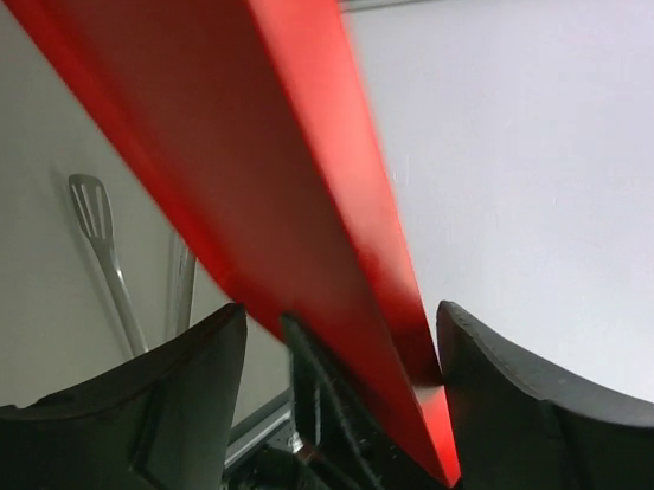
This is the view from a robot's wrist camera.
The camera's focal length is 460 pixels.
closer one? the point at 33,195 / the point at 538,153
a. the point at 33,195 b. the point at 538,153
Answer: a.
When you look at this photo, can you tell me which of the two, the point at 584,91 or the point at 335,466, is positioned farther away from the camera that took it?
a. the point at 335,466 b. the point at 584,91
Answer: b.
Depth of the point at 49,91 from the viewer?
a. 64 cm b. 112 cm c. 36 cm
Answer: c.
